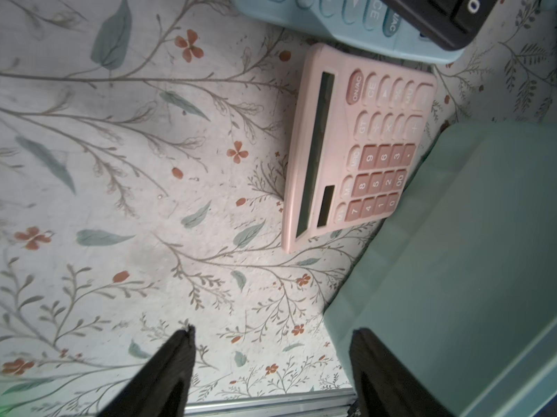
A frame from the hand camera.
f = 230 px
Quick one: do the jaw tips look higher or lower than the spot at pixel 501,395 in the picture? Higher
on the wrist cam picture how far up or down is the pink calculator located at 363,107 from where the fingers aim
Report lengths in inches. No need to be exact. up: 3
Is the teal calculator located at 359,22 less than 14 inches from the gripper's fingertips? Yes
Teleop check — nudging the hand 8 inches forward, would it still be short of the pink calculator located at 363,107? No
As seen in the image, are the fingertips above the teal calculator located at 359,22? No
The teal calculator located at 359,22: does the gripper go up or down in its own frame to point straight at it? up
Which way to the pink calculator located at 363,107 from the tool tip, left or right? right
